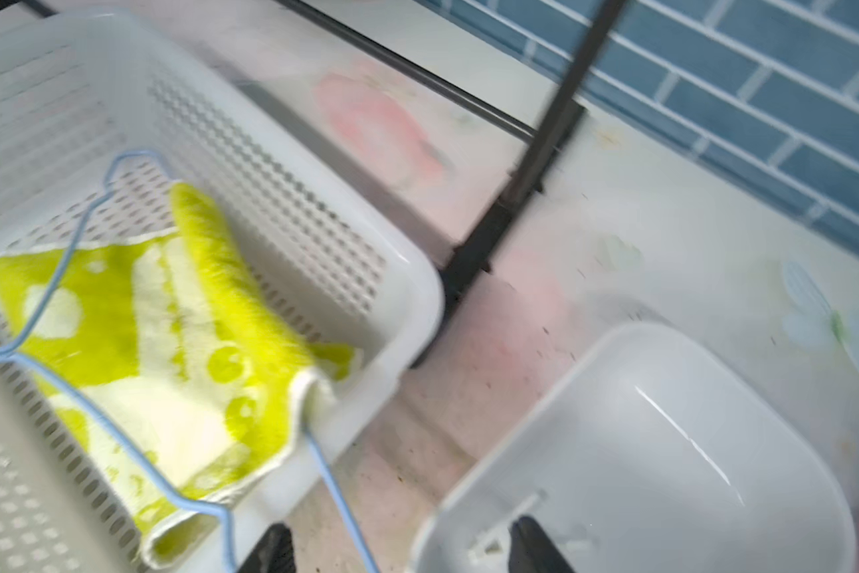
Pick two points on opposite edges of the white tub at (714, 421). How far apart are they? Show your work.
Physical span ≈ 22.5 cm
Opposite edges: (452, 494), (844, 494)
Apparent span = 844 - 452 = 392 px
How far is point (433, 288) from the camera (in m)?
0.244
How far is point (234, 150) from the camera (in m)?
0.319
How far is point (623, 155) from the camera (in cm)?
45.9
